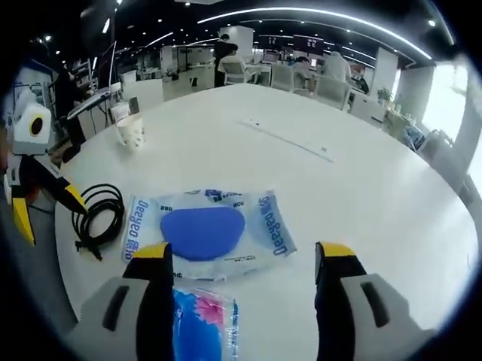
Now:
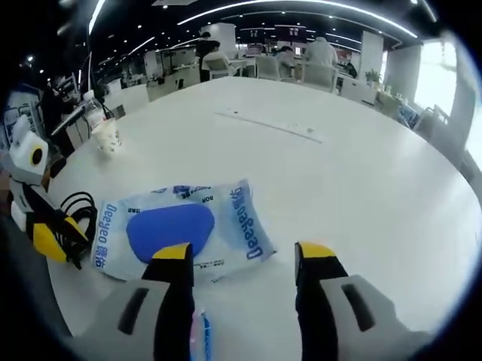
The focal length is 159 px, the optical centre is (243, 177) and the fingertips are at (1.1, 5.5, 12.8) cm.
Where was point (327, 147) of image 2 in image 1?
[338, 167]
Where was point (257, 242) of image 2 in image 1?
[282, 242]
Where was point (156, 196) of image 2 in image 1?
[189, 197]
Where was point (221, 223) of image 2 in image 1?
[251, 225]
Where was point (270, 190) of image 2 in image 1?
[290, 201]
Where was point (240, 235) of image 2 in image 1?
[268, 235]
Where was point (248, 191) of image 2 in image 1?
[275, 200]
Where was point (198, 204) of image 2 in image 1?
[230, 208]
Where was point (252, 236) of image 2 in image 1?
[278, 237]
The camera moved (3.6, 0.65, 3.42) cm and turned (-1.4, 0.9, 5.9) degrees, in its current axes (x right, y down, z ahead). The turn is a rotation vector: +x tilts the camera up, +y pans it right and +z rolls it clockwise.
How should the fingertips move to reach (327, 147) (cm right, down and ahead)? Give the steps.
Same point in image 1: (338, 167)
Lens distortion: too large to triangulate
Depth by eye ≈ 27.8 cm
Right of the camera ≈ 16.6 cm
Down from the camera ≈ -5.8 cm
Offset = (right, down, depth) - fingertips = (16.6, -5.8, 27.8) - (1.1, 5.5, 12.8) = (15.5, -11.3, 15.0) cm
If I closed now, would that point be between the fingertips? no
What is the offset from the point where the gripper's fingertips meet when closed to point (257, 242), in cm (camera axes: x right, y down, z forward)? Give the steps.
Same point in image 1: (282, 242)
Lens distortion: too large to triangulate
Depth by eye ≈ 13.2 cm
Right of the camera ≈ 1.2 cm
Down from the camera ≈ 5.8 cm
Offset = (right, down, depth) - fingertips = (1.2, 5.8, 13.2) - (1.1, 5.5, 12.8) = (0.1, 0.3, 0.4) cm
If I closed now, would that point be between the fingertips? yes
